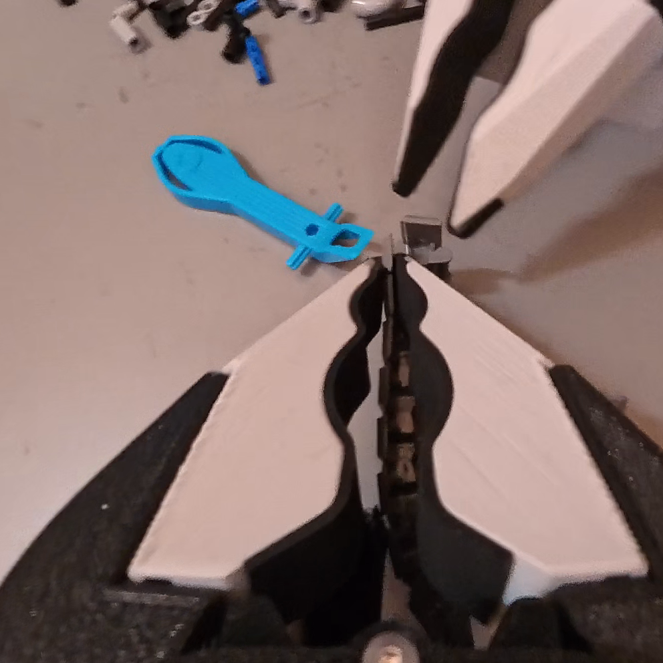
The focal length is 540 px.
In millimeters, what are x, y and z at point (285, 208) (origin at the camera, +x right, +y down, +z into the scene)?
(-14, -43, 187)

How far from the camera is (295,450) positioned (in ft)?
0.266

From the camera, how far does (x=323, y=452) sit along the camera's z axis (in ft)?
0.263

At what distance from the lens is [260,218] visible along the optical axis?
0.614 feet

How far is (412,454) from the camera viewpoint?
130mm

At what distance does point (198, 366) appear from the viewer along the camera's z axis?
0.182 metres

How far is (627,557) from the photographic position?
0.062 metres

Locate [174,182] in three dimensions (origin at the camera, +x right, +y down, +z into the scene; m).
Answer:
(-0.057, -0.057, 0.210)

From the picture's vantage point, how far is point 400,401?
0.429 ft

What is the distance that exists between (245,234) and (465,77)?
0.303 ft

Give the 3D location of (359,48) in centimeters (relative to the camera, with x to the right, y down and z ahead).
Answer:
(1.3, -11.8, 21.9)

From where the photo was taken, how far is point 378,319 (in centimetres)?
12.4

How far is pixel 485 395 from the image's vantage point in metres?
0.087
